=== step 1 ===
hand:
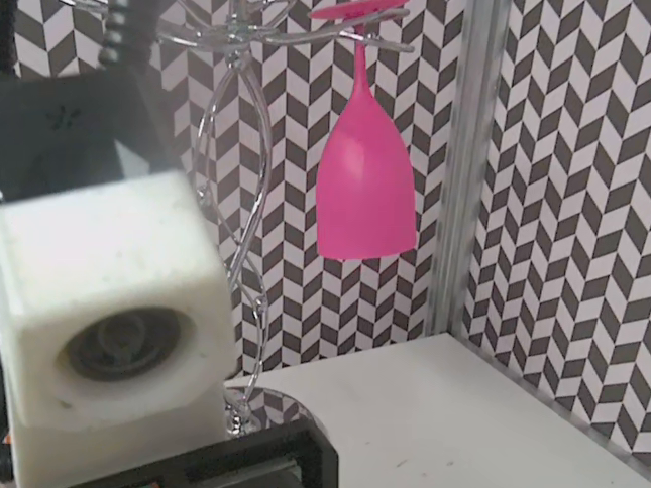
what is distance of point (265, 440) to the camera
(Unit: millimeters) 166 mm
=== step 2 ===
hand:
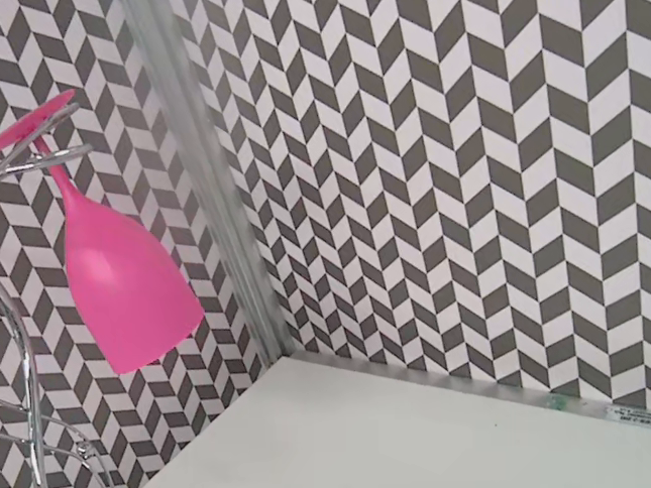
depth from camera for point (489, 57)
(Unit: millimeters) 505 mm
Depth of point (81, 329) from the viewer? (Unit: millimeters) 640 mm
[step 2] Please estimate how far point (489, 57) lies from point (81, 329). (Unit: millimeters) 409 mm
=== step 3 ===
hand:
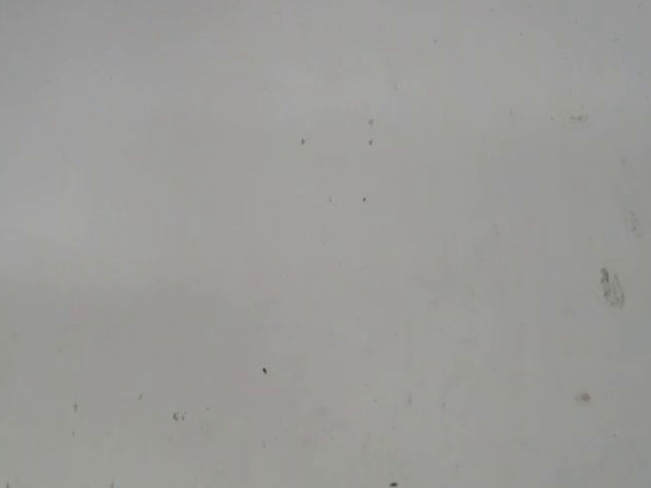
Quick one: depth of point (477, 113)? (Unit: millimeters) 223 mm
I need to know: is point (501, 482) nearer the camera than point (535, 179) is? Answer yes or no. yes
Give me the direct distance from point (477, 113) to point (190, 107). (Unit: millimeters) 86 mm
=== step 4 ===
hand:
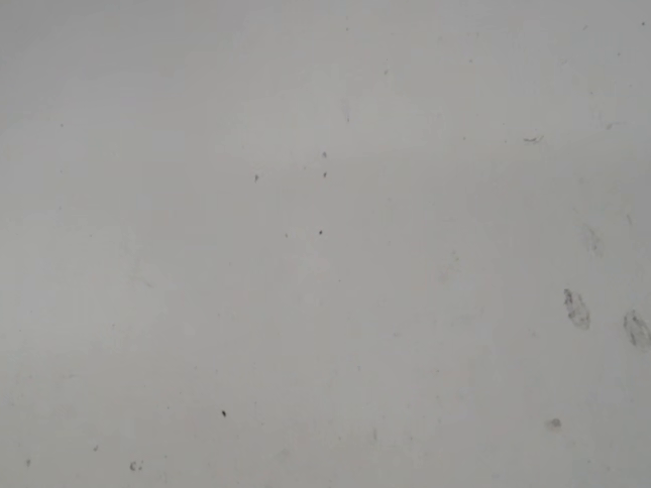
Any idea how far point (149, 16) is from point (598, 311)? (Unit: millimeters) 186 mm
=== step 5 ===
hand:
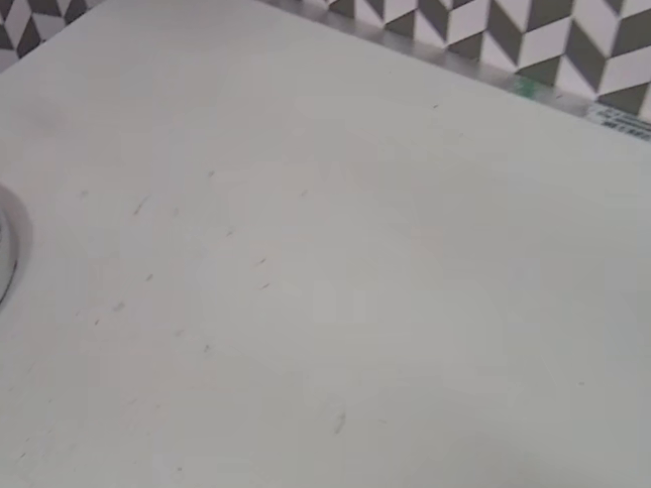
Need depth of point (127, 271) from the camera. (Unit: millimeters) 362 mm
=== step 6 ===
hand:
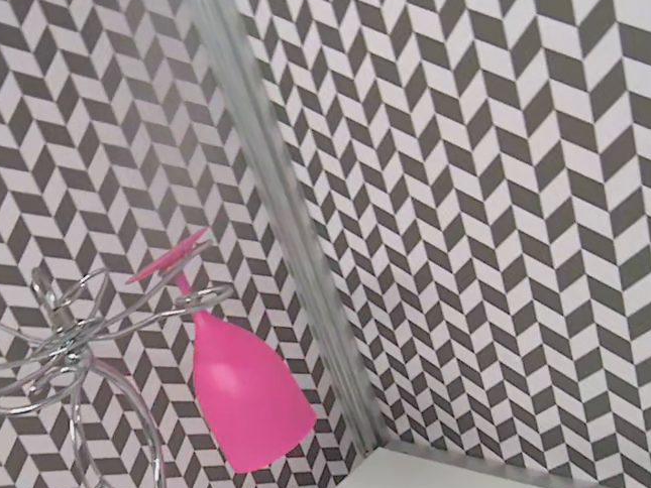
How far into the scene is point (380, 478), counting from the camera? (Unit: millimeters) 731 mm
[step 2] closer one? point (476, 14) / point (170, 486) point (476, 14)
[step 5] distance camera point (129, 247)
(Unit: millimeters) 375 mm
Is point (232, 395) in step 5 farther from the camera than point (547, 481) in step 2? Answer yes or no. no
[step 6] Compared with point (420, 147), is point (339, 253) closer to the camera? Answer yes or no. no
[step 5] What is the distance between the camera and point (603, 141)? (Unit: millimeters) 425 mm
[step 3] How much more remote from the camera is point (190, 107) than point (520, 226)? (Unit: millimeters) 29 mm
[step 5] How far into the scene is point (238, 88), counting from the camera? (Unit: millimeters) 480 mm
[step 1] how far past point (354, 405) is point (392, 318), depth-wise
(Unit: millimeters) 129 mm
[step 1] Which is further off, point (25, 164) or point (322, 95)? point (322, 95)
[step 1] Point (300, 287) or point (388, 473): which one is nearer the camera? point (388, 473)
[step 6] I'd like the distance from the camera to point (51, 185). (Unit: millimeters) 615 mm
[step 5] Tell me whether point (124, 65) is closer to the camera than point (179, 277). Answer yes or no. no
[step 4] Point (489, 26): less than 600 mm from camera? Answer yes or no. yes
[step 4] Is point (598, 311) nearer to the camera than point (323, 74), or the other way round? point (598, 311)
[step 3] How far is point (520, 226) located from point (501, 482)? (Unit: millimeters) 70 mm
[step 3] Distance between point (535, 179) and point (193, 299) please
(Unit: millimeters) 98 mm
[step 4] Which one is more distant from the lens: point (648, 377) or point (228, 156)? point (228, 156)
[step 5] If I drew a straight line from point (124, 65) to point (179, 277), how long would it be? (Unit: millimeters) 215 mm
